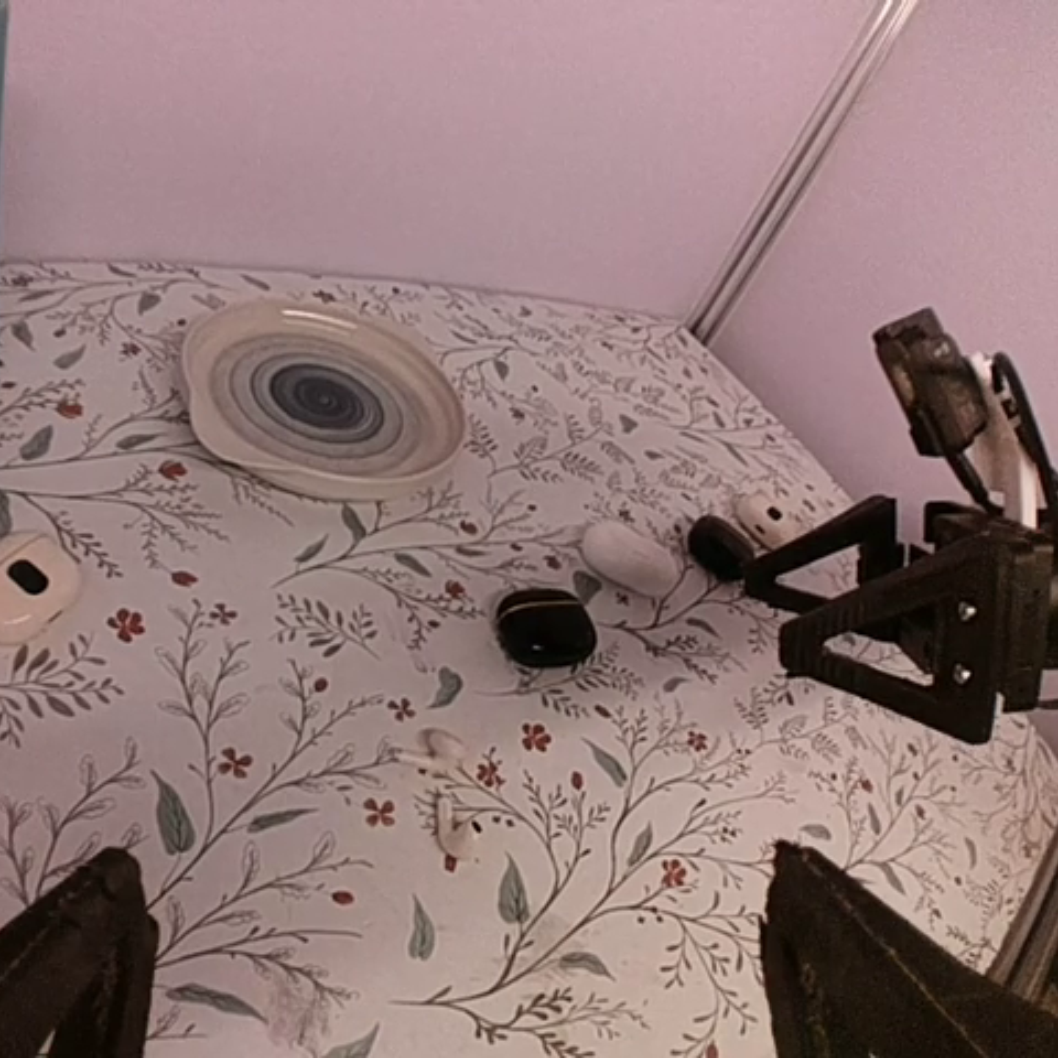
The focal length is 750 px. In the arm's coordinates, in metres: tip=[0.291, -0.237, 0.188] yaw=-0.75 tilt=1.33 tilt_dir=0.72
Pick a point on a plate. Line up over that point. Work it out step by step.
Plate: at (327, 402)
Going straight down, the gripper lands at: (243, 1050)
Error right in the picture ≈ -0.019 m (as if seen from straight overhead; perspective puts the point's pixel right of the landing spot)
Error up in the picture ≈ 0.359 m
Picture right, in the arm's axes = (cos(yaw), sin(yaw)) = (cos(-0.75), sin(-0.75)) = (0.732, -0.682)
Picture up, in the arm's axes = (-sin(yaw), cos(yaw)) = (0.682, 0.732)
Move = error right × picture right + error up × picture up = -0.019 × (0.732, -0.682) + 0.359 × (0.682, 0.732) = (0.231, 0.276) m
New position = tip + move = (0.291, -0.237) + (0.231, 0.276) = (0.522, 0.039) m
Distance to move = √(0.231² + 0.276²) = 0.360 m
Lined up already (within 0.02 m)? 0.360 ≥ 0.02, so no
